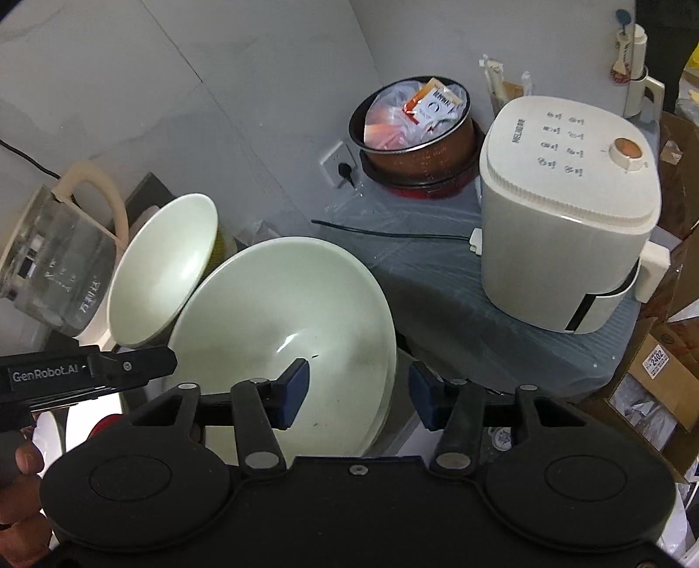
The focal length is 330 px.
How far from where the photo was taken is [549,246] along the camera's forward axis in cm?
25.3

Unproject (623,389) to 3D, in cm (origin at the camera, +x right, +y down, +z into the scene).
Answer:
(41.6, 15.3, 36.5)

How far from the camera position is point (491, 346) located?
44.6 cm

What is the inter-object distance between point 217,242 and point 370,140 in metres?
0.394

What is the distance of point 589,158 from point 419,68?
507 mm

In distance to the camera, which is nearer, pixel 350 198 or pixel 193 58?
pixel 193 58

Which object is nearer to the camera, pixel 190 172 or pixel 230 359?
pixel 230 359

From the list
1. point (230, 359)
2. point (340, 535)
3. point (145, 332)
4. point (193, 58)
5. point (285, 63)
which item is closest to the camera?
point (340, 535)

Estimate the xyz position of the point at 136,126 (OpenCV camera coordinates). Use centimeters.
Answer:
(-32.6, -24.3, 34.6)

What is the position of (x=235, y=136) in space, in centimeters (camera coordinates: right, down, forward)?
(-21.2, -26.8, 48.7)

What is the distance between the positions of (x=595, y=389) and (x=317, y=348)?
1.376ft

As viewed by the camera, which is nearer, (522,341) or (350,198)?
(522,341)

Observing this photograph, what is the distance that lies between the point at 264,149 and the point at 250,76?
14.7 centimetres

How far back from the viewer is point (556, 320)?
1.138 feet

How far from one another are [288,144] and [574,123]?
19.89 inches

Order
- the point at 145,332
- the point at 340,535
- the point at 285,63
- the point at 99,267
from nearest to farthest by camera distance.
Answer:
the point at 340,535
the point at 145,332
the point at 99,267
the point at 285,63

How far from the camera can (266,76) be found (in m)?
0.466

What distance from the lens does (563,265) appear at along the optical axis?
10.26 inches

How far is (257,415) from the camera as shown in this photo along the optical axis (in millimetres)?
73

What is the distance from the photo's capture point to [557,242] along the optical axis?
0.792 ft

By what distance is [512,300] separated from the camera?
373 mm

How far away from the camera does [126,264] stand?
0.253 meters

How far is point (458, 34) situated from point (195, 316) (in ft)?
2.067
